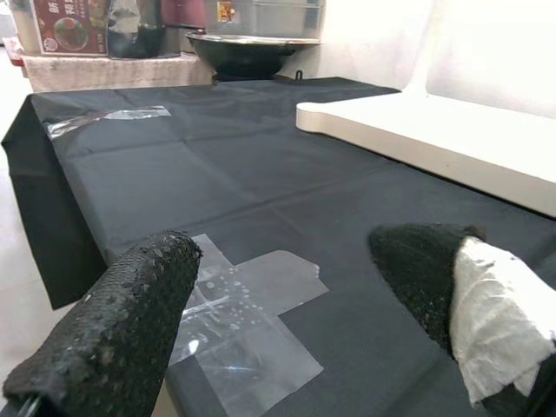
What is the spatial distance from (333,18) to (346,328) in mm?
1012

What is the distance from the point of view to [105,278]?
71 millimetres

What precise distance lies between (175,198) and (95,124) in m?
0.24

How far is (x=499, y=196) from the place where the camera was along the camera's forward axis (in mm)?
390

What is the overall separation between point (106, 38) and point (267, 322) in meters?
1.13

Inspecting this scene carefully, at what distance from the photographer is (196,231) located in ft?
0.94

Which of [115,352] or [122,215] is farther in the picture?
[122,215]

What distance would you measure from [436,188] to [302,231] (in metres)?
0.19

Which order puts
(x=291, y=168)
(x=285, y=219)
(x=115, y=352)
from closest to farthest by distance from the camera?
(x=115, y=352)
(x=285, y=219)
(x=291, y=168)

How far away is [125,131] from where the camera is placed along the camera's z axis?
473 mm

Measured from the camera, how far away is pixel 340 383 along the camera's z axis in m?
0.18

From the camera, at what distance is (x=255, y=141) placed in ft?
1.65

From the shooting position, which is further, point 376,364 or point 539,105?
point 539,105

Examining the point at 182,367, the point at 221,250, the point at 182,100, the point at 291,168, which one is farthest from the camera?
the point at 182,100

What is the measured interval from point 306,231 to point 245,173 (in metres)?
0.13

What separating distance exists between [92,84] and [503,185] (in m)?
1.09

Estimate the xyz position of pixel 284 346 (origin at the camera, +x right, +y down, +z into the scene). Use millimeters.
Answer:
(1, 77, 194)

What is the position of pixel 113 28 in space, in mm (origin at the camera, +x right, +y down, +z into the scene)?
(-501, -524, 1037)

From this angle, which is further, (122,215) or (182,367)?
(122,215)

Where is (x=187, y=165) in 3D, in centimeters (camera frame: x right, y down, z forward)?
(-10.9, -4.6, 40.3)

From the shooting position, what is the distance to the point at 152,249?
0.08m

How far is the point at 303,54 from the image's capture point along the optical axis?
1128 mm

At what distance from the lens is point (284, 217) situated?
1.046 ft
